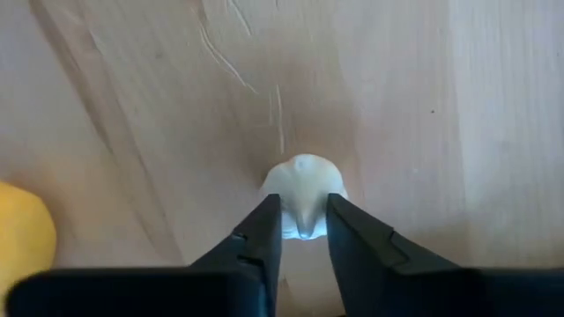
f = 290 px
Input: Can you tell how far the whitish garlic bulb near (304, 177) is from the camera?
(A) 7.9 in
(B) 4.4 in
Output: B
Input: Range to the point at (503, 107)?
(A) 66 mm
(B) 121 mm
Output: B
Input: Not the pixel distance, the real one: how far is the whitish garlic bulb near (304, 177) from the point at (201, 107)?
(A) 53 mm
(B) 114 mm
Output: A
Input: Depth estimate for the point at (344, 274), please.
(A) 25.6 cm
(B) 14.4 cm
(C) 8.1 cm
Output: C
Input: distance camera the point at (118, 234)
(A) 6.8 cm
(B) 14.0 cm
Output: B
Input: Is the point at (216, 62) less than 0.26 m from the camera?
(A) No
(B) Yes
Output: B
